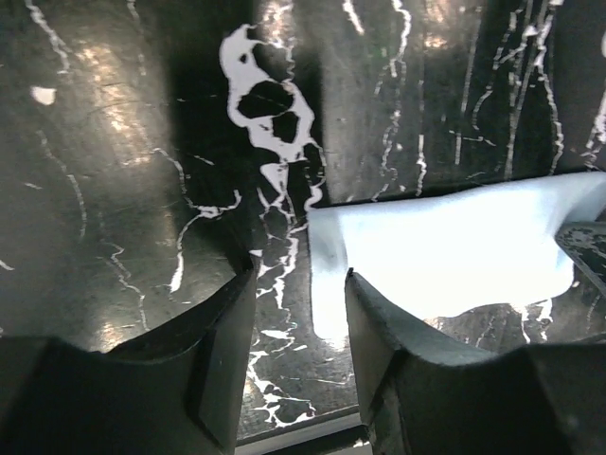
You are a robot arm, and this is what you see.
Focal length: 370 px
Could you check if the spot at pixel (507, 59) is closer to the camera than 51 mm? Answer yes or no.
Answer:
no
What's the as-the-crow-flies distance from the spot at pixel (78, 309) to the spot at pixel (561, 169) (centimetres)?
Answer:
20.5 cm
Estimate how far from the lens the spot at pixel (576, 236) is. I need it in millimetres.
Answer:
162 mm
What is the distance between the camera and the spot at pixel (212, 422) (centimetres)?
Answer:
8.2 cm
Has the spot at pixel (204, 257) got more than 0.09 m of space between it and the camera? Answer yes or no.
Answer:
yes
